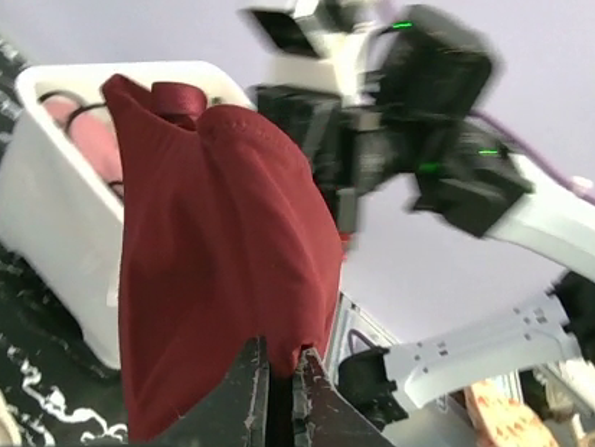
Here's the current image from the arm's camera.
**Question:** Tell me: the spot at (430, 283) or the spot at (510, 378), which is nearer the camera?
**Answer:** the spot at (430, 283)

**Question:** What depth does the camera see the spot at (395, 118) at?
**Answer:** approx. 14.9 inches

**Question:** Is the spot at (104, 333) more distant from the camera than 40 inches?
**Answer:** no

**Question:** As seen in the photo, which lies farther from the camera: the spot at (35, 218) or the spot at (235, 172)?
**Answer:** the spot at (35, 218)

